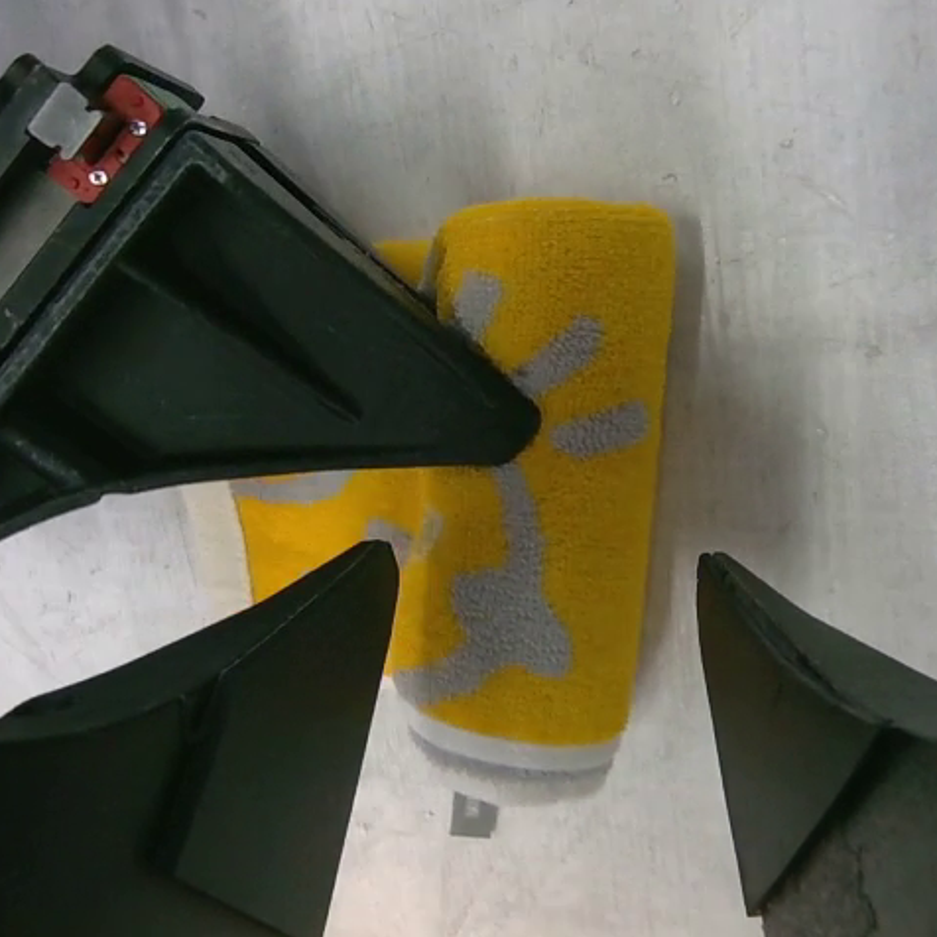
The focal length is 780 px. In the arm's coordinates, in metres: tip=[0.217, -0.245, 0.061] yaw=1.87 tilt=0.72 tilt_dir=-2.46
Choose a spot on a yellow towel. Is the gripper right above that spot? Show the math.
Yellow towel: at (522, 556)
Where the gripper would land: (573, 539)
Gap right in the picture ≈ -0.011 m
Gap up in the picture ≈ -0.004 m
Picture right, in the arm's axes = (cos(yaw), sin(yaw)) = (cos(1.87), sin(1.87)) = (-0.295, 0.956)
Picture up, in the arm's axes = (-sin(yaw), cos(yaw)) = (-0.956, -0.295)
Move = gap right * picture right + gap up * picture up = -0.011 * (-0.295, 0.956) + (-0.004) * (-0.956, -0.295) = (0.007, -0.009) m
New position = tip + move = (0.217, -0.245) + (0.007, -0.009) = (0.224, -0.254) m
Distance to move = sqrt(0.007^2 + (-0.009)^2) = 0.011 m
Lined up (within 0.02 m)? 0.011 < 0.02, so yes
